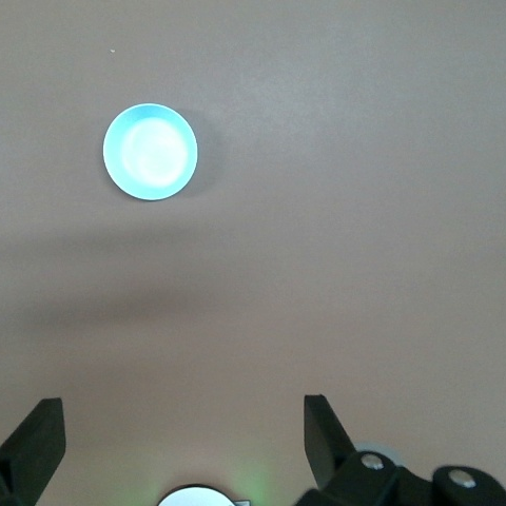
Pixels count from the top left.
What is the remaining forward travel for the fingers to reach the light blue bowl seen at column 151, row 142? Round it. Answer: Around 16in forward.
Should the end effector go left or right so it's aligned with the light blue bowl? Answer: Left, I think.
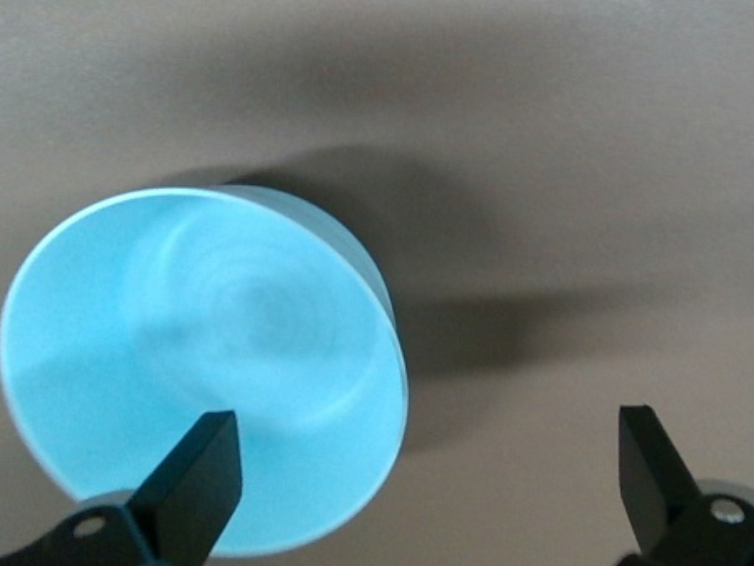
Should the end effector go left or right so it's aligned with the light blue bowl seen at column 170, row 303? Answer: Left, I think.
